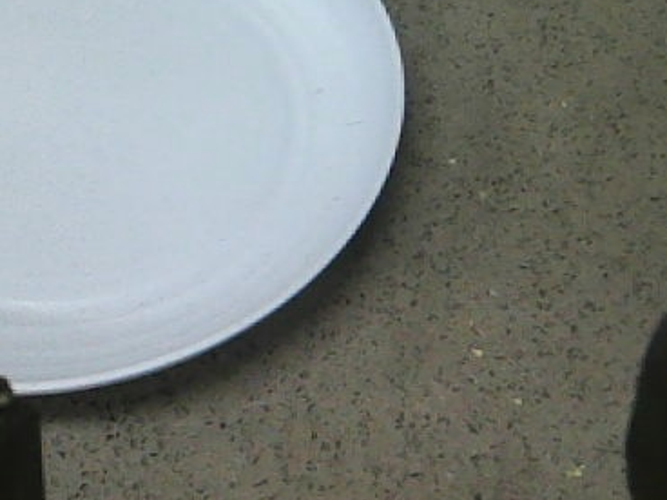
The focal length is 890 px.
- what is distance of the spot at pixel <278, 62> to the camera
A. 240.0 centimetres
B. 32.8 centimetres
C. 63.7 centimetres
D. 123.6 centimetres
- B
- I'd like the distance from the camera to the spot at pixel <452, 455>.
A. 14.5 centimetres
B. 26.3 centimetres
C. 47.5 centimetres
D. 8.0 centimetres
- B
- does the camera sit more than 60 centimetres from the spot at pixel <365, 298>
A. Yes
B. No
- B
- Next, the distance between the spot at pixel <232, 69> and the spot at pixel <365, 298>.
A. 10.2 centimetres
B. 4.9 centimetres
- A
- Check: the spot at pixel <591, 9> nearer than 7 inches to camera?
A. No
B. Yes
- A
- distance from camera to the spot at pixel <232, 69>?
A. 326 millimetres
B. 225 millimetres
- A
